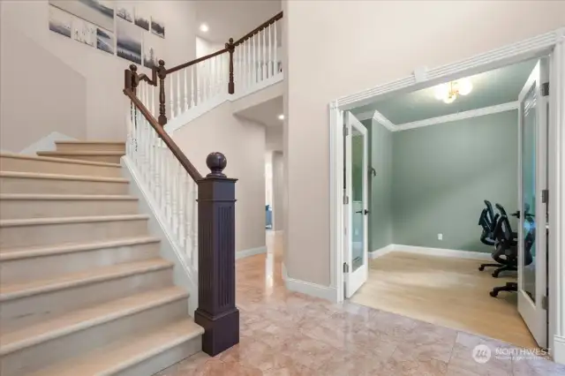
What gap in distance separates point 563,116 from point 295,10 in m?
2.64

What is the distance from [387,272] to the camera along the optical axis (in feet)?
13.0

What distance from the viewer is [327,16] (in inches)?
113

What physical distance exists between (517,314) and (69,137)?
18.1ft

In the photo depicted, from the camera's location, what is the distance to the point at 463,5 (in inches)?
81.9

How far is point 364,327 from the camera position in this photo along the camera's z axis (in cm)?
224

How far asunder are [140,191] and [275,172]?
6.78 metres

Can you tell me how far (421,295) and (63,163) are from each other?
3.83 metres

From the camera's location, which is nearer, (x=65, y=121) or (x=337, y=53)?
(x=337, y=53)

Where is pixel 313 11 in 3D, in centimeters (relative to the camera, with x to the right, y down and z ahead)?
(34, -189, 300)

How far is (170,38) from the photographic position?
16.5ft

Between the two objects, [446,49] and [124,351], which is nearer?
[124,351]

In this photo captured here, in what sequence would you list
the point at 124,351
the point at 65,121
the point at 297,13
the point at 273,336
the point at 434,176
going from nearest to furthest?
1. the point at 124,351
2. the point at 273,336
3. the point at 297,13
4. the point at 65,121
5. the point at 434,176

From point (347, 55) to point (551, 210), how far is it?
6.69ft

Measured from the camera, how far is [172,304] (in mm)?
1941

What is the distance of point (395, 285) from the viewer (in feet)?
11.0

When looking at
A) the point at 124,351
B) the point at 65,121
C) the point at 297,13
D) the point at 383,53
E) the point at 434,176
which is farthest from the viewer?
the point at 434,176

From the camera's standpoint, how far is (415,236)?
548 centimetres

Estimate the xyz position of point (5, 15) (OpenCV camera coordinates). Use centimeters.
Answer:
(-327, -204, 330)

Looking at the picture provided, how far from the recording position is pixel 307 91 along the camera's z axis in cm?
304

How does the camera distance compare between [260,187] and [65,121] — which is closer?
[65,121]

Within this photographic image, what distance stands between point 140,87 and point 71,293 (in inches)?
137

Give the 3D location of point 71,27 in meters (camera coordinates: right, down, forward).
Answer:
(-2.91, -2.20, 3.84)
